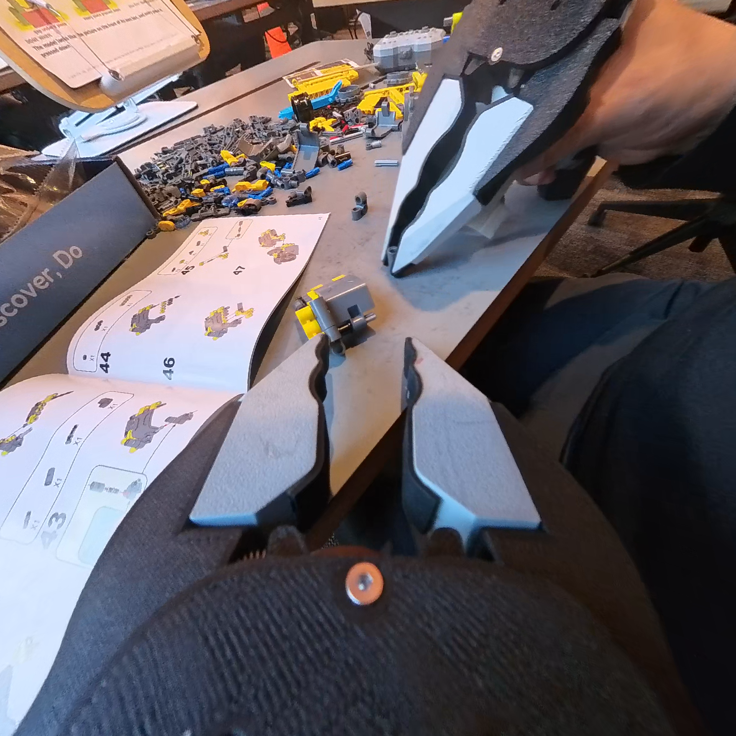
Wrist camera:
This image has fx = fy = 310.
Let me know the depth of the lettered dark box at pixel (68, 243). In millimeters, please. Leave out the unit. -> 225
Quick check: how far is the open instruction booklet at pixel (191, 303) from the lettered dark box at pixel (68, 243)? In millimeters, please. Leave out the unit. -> 116
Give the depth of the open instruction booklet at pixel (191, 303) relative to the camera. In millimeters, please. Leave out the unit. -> 203
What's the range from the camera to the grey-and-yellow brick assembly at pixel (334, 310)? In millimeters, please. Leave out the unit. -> 165
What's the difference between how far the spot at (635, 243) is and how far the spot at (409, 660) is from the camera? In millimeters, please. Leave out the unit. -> 1073
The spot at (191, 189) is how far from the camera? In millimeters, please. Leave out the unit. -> 334
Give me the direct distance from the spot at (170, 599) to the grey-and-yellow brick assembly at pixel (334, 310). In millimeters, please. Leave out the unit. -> 134
